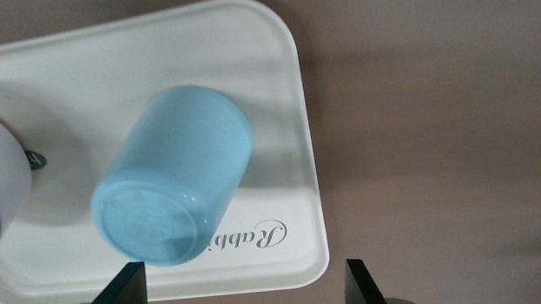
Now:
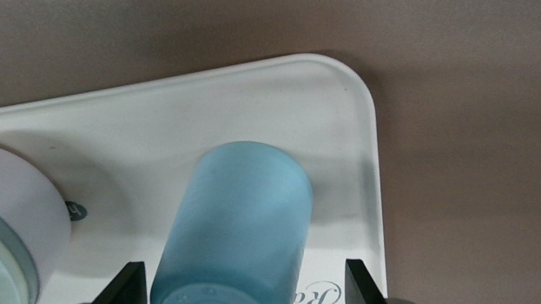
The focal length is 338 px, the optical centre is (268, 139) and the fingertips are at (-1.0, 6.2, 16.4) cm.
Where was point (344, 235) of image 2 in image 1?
[284, 175]
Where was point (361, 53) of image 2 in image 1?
out of view
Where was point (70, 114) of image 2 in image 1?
[22, 62]
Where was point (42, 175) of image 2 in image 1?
out of view
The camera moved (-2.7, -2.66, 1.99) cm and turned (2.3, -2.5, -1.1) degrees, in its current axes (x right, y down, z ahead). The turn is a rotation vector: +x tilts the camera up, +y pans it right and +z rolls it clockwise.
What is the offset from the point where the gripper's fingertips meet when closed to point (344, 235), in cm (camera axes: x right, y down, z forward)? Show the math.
Same point in image 1: (284, 175)
Lens distortion: small
Corrected for the turn = (284, 175) rotated by (-2.3, 2.5, 1.1) degrees = (298, 189)
Disparity in x = 298 - 344 = -46 px
Pixels from centre = 298 - 268 = 30 px
Depth = (focal length · move right - pixels from centre · move ahead) / disparity = (338 · (-2.7) - 30 · 1.99) / (-46) = (-912.6 - 59.7) / (-46) = -972.3 / (-46) = 21.1 cm
Right of the camera = (x - centre x) · depth / focal length = (344 - 268) · 21.1 / 338 = 4.7 cm
Down from the camera = (y - centre y) · depth / focal length = (235 - 139) · 21.1 / 338 = 6.0 cm
From the fingertips = (right, down, depth) - fingertips = (4.7, 6.0, 21.1) - (-1.0, 6.2, 16.4) = (5.7, -0.2, 4.7) cm
Would the fingertips close on that exact spot? no
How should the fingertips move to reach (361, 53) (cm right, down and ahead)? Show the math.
Same point in image 1: out of view, so can't triangulate
Depth by eye ≈ 16.4 cm
Right of the camera = (x - centre x) · depth / focal length = (361 - 268) · 16.4 / 338 = 4.5 cm
Down from the camera = (y - centre y) · depth / focal length = (53 - 139) · 16.4 / 338 = -4.2 cm
From the fingertips = (right, down, depth) - fingertips = (4.5, -4.2, 16.4) - (-1.0, 6.2, 16.4) = (5.5, -10.4, 0.0) cm
Would the fingertips close on that exact spot? no
